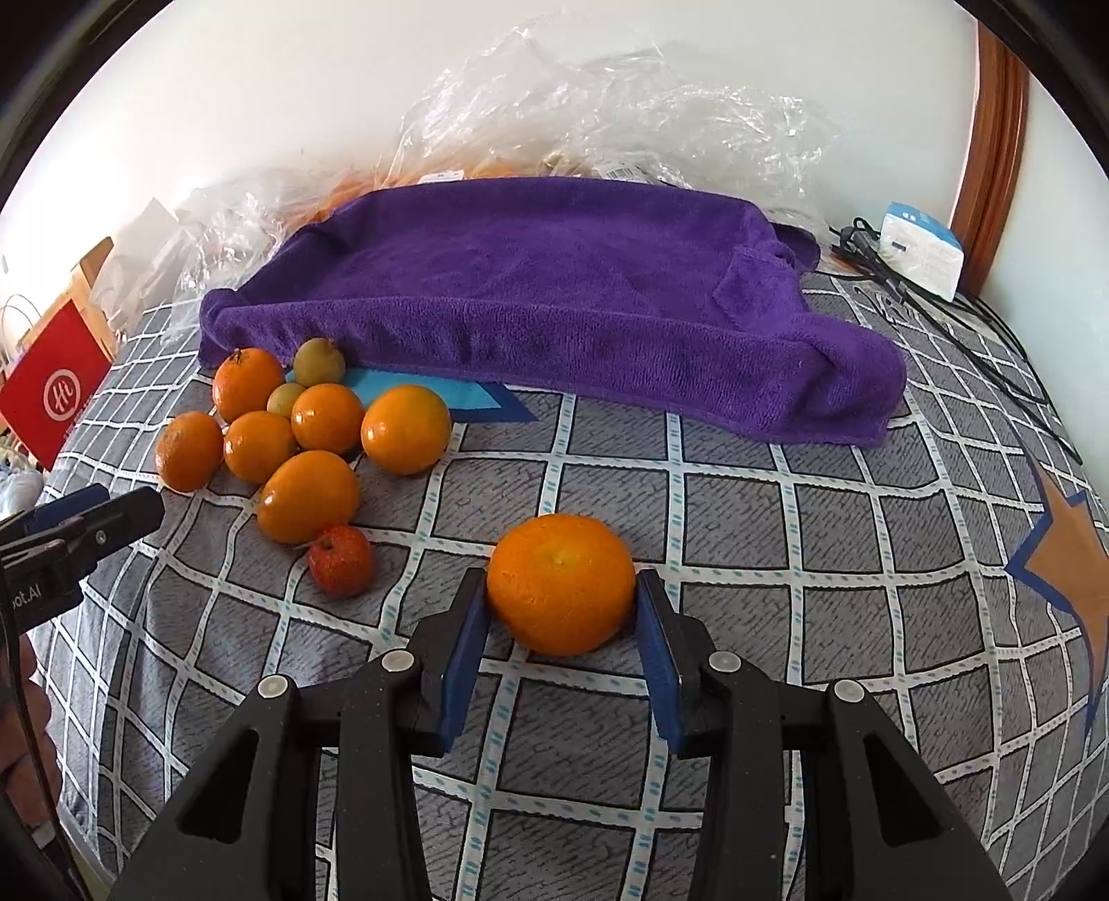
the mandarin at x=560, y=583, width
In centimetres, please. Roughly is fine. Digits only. 4
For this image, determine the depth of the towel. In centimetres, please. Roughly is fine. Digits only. 22
